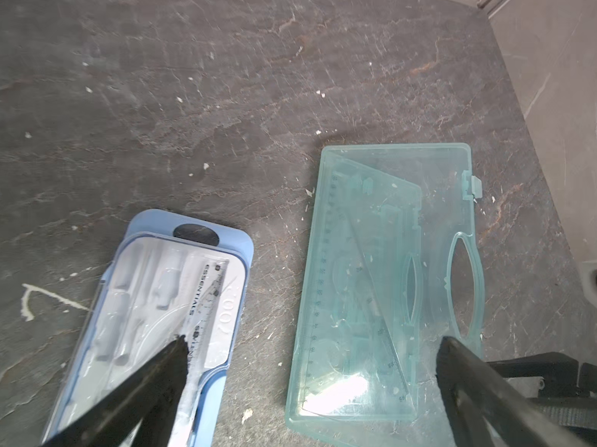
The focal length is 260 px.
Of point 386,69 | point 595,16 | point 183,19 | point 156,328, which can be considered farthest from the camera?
point 595,16

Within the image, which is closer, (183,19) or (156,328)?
(156,328)

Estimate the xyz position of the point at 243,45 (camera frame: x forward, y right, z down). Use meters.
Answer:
(0.297, -0.063, -0.197)

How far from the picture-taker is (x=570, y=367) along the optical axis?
0.174m

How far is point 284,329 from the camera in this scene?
0.257m

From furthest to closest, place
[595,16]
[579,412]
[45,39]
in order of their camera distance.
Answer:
[595,16] → [45,39] → [579,412]

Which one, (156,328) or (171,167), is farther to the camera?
(171,167)

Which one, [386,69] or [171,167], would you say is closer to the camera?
[171,167]

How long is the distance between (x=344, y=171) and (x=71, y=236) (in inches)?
10.48

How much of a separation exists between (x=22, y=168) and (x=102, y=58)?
0.114 m

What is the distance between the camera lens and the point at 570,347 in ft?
1.319

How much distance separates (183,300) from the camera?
21.2 cm

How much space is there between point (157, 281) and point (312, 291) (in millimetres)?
142

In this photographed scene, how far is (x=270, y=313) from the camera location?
0.255 m

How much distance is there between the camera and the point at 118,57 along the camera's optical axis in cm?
24.9

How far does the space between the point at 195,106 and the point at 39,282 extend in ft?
0.614

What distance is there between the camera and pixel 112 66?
0.246 m

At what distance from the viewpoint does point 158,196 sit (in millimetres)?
240

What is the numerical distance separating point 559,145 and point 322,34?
0.520 meters

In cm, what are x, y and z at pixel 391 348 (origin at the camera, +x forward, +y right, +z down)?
(29.1, 10.6, 13.2)

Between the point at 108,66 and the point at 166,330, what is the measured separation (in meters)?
0.231

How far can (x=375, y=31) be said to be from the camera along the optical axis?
37.9 centimetres

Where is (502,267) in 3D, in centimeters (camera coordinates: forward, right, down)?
(38.1, 31.7, 6.3)
